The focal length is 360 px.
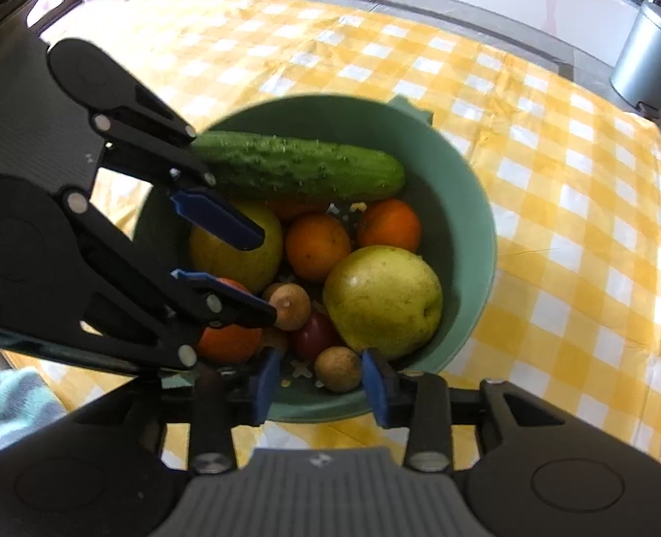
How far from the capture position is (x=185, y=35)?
43.0cm

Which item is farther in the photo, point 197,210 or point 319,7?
point 319,7

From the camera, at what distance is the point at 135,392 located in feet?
0.273

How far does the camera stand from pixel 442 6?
1.191 meters

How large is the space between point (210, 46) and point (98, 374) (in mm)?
413

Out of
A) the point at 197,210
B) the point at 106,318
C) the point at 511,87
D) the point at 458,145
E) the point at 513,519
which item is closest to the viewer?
the point at 513,519

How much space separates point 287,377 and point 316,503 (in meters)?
0.183

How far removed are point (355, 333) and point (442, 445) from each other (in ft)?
0.420

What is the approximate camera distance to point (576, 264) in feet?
0.821

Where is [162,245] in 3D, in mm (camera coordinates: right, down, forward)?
(-100, -14, 205)

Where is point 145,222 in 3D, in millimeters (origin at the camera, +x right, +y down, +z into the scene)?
(-106, -27, 194)

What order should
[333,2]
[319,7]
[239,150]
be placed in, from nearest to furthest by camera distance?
1. [239,150]
2. [319,7]
3. [333,2]

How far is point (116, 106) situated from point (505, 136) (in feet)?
1.055

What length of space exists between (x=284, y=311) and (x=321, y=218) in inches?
2.60

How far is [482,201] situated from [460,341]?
0.078 metres

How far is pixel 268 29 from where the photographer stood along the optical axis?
16.29 inches

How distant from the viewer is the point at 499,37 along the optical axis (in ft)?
3.561

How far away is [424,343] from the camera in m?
0.191

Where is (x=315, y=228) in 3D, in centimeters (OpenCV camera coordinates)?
(-0.9, -2.5, 22.9)

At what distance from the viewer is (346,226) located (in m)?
0.247

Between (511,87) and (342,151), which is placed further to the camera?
(511,87)

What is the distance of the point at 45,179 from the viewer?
84 millimetres

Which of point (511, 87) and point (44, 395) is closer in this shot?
point (44, 395)
